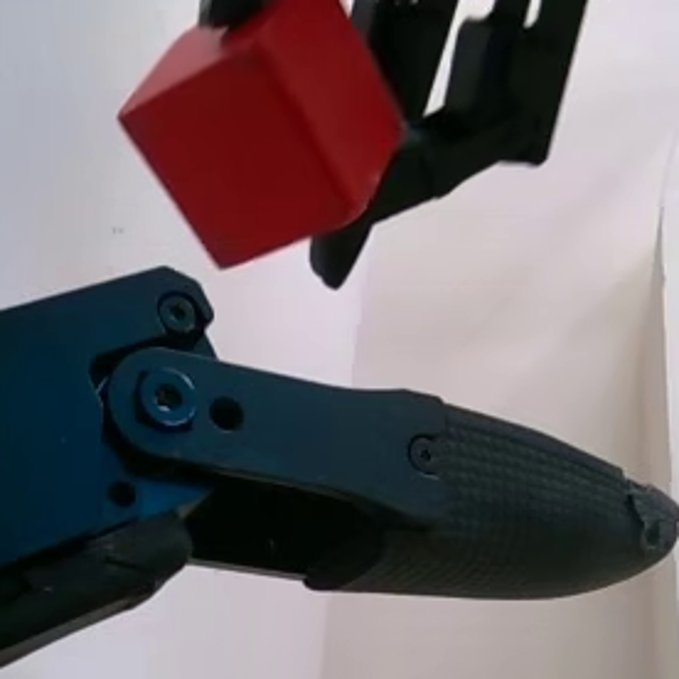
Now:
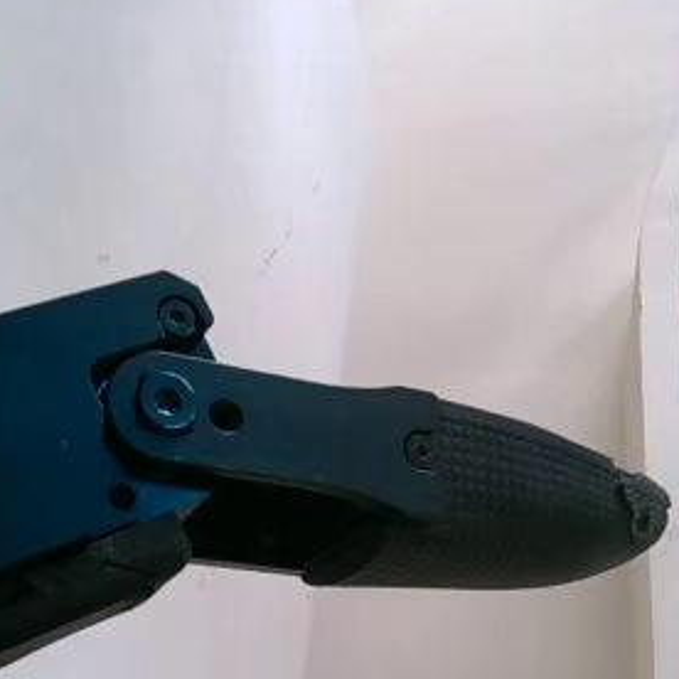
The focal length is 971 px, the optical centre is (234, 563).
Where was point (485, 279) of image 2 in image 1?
[501, 251]
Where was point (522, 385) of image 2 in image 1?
[539, 359]
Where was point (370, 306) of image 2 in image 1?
[382, 279]
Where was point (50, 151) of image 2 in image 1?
[61, 113]
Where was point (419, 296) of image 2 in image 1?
[433, 269]
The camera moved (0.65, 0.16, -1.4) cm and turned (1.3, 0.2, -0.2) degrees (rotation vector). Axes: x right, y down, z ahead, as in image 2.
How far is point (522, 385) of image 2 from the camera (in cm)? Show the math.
In image 1: (539, 359)
Lens distortion: small
Corrected for the turn = (539, 359) rotated by (-1.3, -0.2, 0.2) degrees = (535, 383)
Disparity in x = 535 - 522 = 13 px
Pixels from centre = 535 - 234 = 301 px
Depth = (focal length * move right - pixels from centre * move ahead) / disparity = (971 * 0.65 - 301 * (-1.4)) / 13 = (631.15 - (-421.4)) / 13 = 1052.55 / 13 = 81.0 cm
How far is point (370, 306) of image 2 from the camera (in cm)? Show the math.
In image 1: (382, 279)
Lens distortion: small
Corrected for the turn = (382, 279) rotated by (-1.3, -0.2, 0.2) degrees = (379, 303)
Disparity in x = 379 - 370 = 9 px, too small to triangulate
Depth by eye ≈ 89.3 cm
